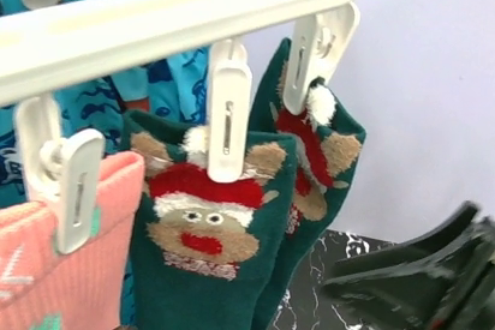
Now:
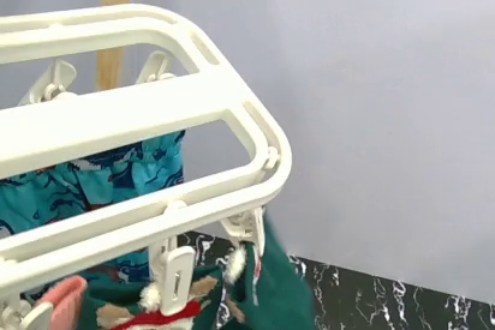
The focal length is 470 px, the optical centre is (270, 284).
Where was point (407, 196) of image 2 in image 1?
[481, 155]
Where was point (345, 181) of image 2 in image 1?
[410, 143]
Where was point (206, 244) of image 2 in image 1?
hidden
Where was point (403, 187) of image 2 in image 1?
[476, 145]
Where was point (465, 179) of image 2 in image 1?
out of view
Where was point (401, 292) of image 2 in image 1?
hidden
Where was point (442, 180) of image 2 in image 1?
out of view
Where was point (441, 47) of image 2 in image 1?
out of view
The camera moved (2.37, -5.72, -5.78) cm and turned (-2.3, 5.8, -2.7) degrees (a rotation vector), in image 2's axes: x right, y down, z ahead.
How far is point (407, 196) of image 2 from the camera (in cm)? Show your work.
In image 1: (481, 155)
Lens distortion: small
Without the rotation = (481, 155) rotated by (2.3, -5.8, 2.7) degrees = (434, 149)
Disparity in y = 149 - 196 = -47 px
Pixels from centre = 149 - 284 = -135 px
Depth = (focal length * move down - pixels from centre * move ahead) / disparity = (470 * (-5.72) - (-135) * (-5.78)) / (-47) = (-2688.4 - 780.3) / (-47) = -3468.7 / (-47) = 73.8 cm
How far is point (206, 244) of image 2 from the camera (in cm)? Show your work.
In image 1: hidden, so can't triangulate
Depth by eye ≈ 80.1 cm
